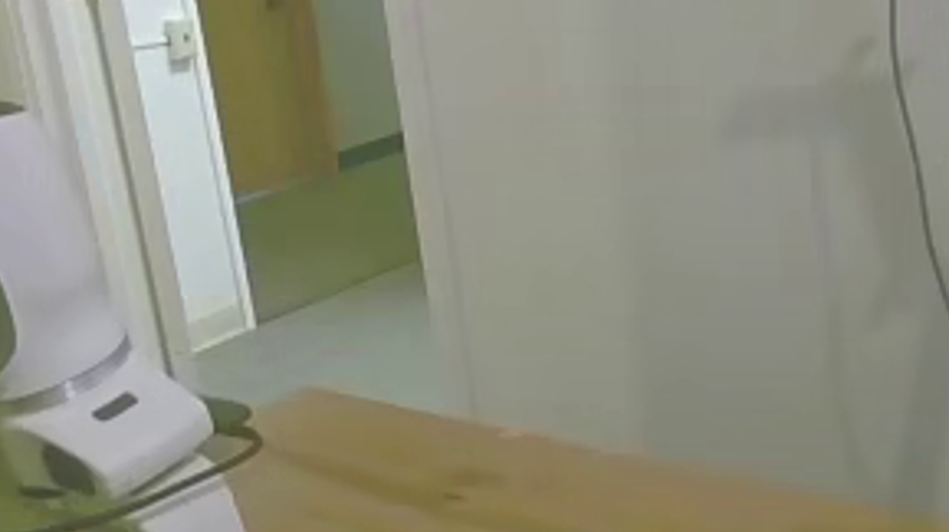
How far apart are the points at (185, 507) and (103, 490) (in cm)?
3.8
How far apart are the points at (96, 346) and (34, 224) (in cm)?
6.8
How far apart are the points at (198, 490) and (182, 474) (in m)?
0.011
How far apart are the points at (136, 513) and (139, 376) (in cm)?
7.4
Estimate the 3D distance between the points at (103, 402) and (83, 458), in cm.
3.5
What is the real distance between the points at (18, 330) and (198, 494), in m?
0.111
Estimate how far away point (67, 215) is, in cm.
59.3
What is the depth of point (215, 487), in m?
0.605
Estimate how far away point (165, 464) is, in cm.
58.9
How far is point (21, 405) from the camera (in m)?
0.594
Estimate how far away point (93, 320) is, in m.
0.611
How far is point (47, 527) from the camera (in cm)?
66.7
